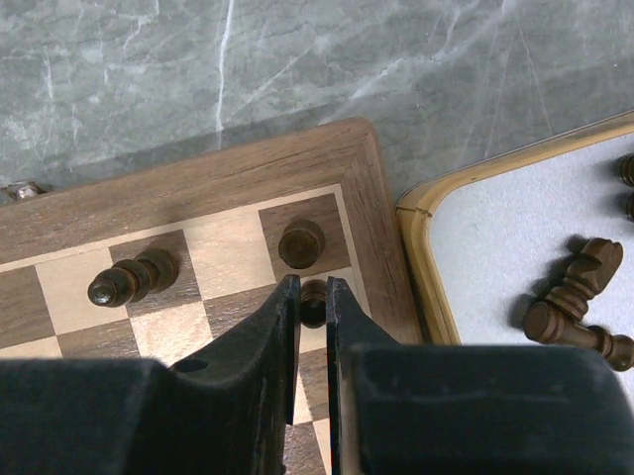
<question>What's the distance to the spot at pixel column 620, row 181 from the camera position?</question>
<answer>19.0cm from the camera.</answer>
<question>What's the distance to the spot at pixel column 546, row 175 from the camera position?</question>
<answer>19.0cm from the camera.</answer>
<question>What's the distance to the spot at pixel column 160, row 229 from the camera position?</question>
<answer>17.2cm from the camera.</answer>
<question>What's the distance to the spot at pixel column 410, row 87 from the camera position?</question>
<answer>18.9cm from the camera.</answer>
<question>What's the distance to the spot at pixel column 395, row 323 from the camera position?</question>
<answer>17.4cm from the camera.</answer>
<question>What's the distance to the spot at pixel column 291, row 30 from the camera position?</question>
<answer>18.8cm from the camera.</answer>
